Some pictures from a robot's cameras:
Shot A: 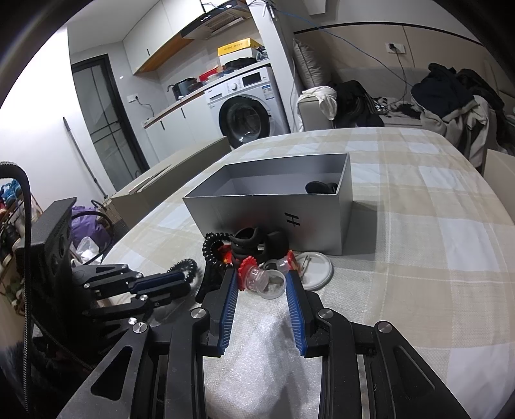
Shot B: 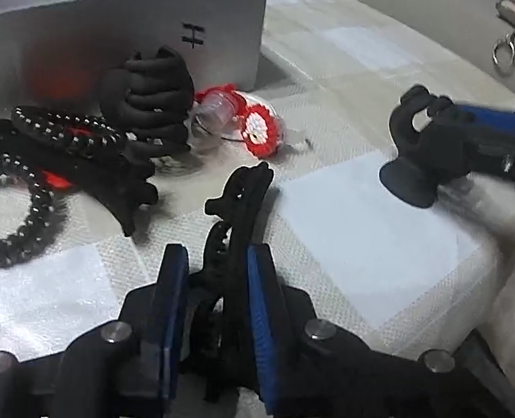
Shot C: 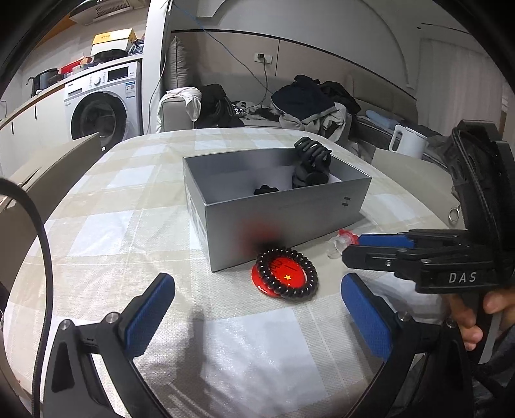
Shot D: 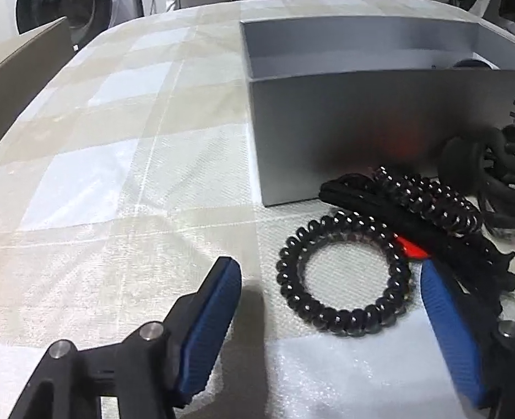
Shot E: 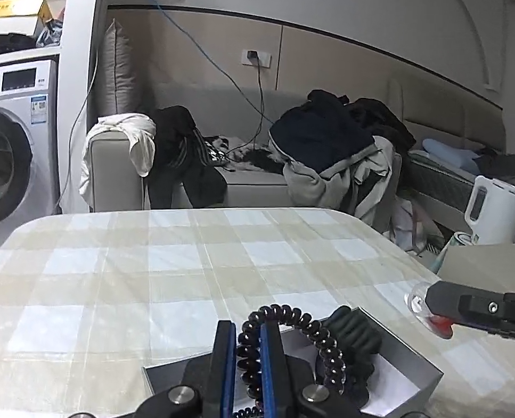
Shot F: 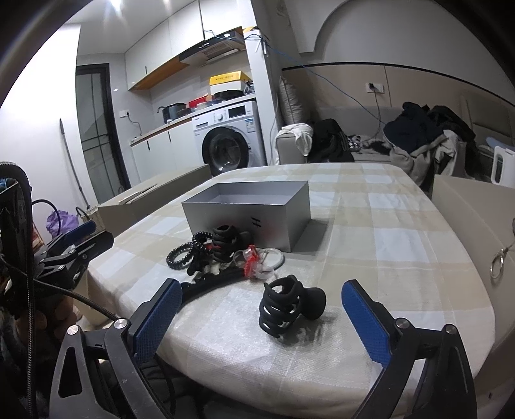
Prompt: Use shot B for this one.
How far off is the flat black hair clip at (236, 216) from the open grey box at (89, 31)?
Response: I get 99 mm.

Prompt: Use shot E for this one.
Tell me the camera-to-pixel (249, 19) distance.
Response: That's 1711 mm.

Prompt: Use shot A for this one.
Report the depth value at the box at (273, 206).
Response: About 176 mm.

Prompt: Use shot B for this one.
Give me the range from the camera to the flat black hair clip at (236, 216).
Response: About 141 mm from the camera.

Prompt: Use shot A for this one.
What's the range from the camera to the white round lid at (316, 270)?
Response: Estimated at 167 mm.

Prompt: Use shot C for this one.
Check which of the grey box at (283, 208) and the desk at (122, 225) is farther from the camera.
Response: The desk sits farther back.

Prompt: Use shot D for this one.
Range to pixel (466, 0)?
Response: Close to 970 mm.

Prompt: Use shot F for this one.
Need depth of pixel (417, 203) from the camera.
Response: 302 mm, roughly.

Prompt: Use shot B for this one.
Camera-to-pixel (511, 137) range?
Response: Maybe 129 mm.

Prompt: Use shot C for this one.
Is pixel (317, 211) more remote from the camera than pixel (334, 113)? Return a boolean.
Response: false

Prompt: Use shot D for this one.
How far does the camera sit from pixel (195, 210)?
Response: Approximately 166 mm.

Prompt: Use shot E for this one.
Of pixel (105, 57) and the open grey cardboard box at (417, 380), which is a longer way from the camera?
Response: The more distant is pixel (105, 57).

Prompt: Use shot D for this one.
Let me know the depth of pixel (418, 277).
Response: I'd estimate 124 mm.

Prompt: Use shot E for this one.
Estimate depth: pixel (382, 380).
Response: 227 mm, roughly.

